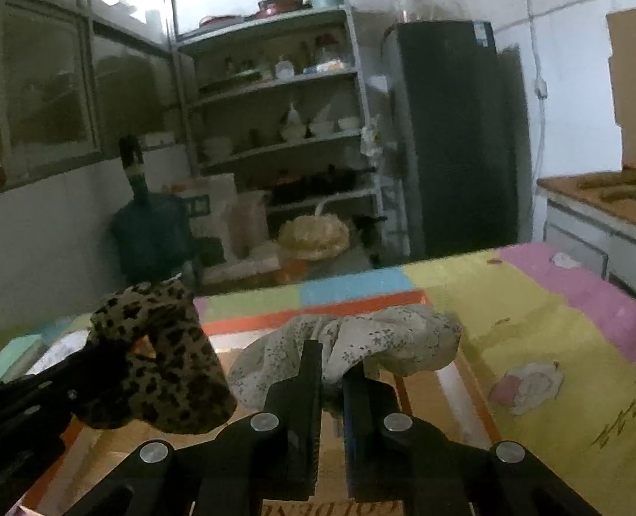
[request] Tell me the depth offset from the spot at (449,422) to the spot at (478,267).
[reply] 8 in
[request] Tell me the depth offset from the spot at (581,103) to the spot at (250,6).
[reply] 26 in
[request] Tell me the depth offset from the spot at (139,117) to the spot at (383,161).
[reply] 22 in
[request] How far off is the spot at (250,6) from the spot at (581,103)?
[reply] 77 in
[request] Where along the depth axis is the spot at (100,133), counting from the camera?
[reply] 44 in
